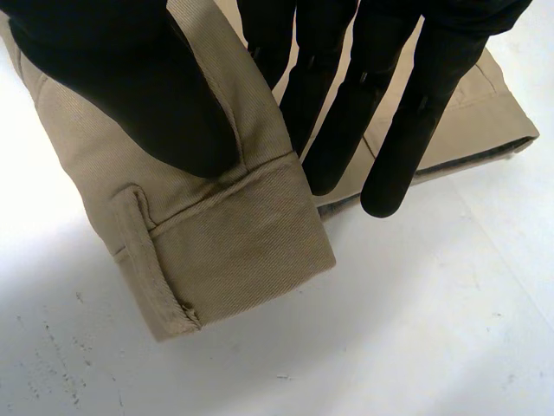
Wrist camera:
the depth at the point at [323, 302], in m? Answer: 0.171m
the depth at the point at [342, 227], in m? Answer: 0.190m
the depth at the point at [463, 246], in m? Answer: 0.214m
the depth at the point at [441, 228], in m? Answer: 0.213m
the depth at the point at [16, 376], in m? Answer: 0.123m
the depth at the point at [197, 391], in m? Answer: 0.140m
